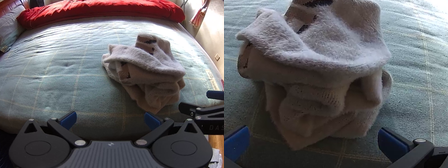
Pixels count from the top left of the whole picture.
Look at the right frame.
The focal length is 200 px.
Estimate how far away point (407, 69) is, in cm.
37.3
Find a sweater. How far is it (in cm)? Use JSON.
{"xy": [319, 69], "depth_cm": 21.8}
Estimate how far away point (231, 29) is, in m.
0.470
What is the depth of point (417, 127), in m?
0.309
